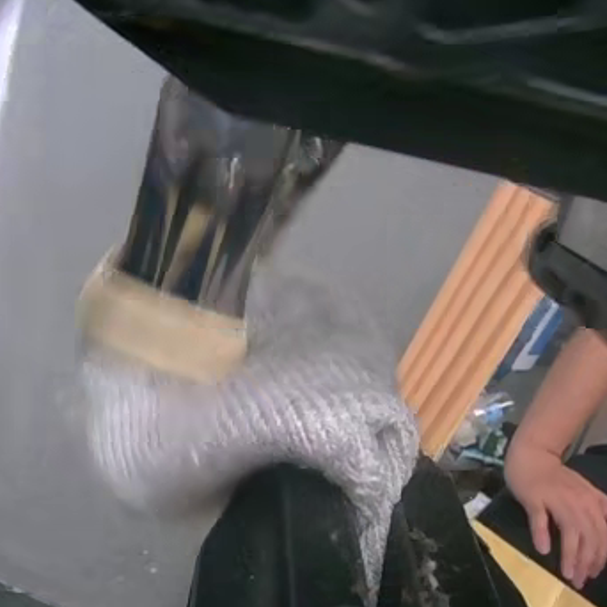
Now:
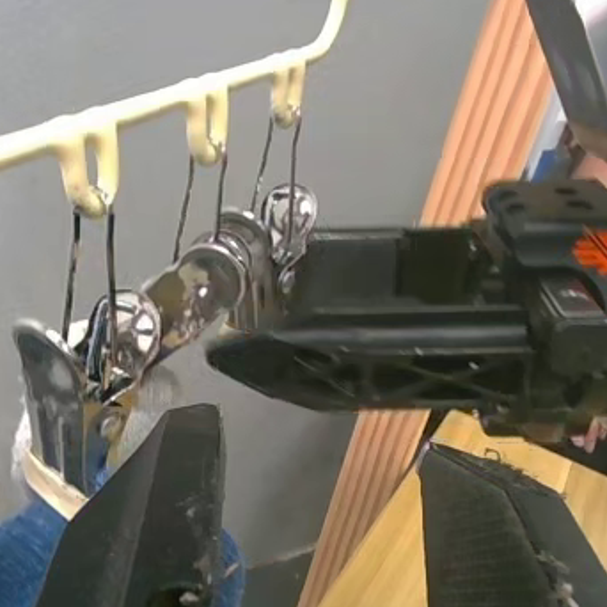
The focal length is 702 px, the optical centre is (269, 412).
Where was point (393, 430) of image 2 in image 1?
hidden
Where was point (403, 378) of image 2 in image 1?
moved
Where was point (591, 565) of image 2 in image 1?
on the gripper
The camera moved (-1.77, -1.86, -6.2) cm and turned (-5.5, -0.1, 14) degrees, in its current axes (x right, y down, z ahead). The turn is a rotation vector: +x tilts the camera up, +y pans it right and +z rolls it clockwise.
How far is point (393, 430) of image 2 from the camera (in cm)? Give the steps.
Same point in image 1: hidden, so can't triangulate
Depth ≈ 51.3 cm
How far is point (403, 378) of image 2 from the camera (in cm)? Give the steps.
Same point in image 1: it moved, so can't triangulate
Depth ≈ 14.7 cm
